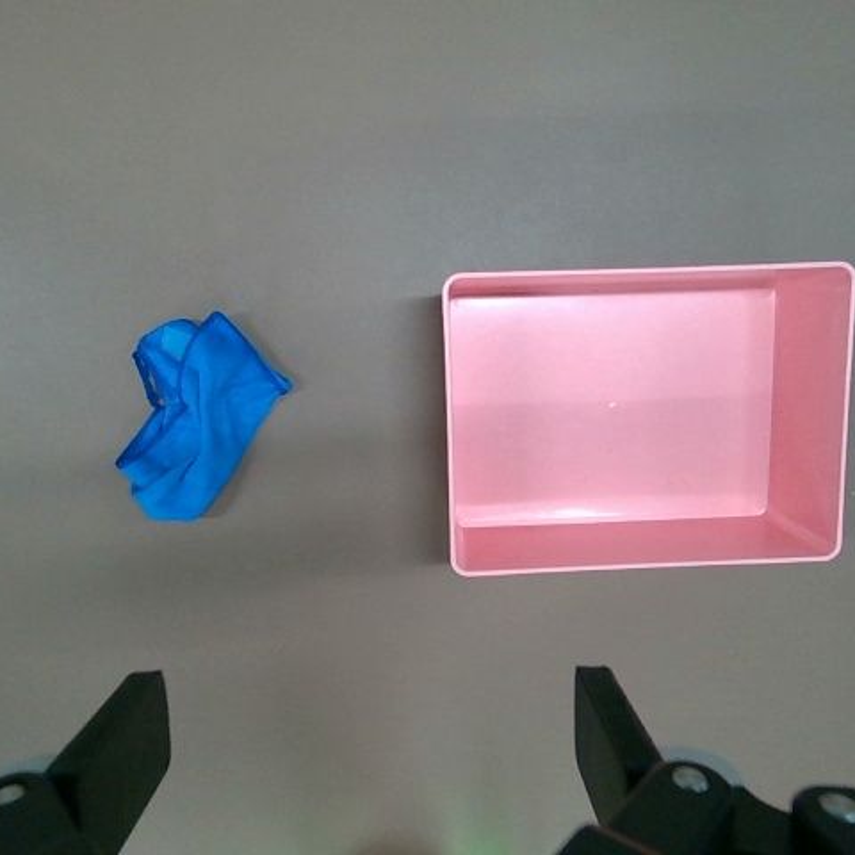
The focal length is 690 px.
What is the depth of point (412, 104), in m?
0.593
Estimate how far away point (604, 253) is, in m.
0.612
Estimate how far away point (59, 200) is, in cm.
60.4
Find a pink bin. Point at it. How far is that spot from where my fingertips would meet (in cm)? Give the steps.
Where the fingertips would meet: at (372, 681), depth ≈ 16.4 cm
Pink bin: at (649, 417), depth ≈ 63.3 cm
Forward = object depth - fingertip depth = 63.3 - 16.4 = 46.9 cm
Right of the fingertips ≈ 22.4 cm
Down from the fingertips ≈ -7.1 cm
Straight-line distance = sqrt(forward^2 + right^2 + down^2) = sqrt(46.9^2 + 22.4^2 + (-7.1)^2) = 52.5 cm
